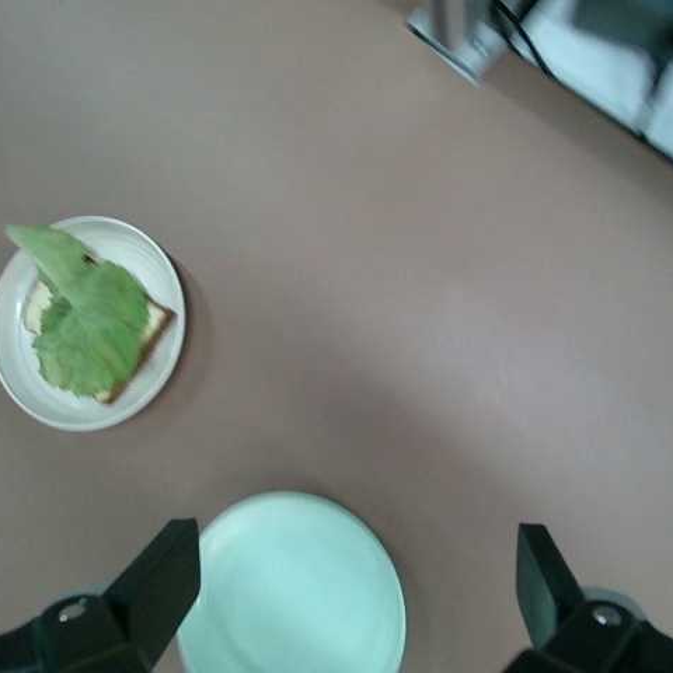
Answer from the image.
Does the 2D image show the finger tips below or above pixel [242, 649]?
Above.
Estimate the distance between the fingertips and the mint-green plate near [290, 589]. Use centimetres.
34.9 cm.
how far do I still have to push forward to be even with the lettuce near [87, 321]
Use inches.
12.8 in.
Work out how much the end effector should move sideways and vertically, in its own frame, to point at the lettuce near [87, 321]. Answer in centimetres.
Left: 26.3 cm, then up: 3.8 cm.
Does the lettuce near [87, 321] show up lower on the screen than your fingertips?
No.
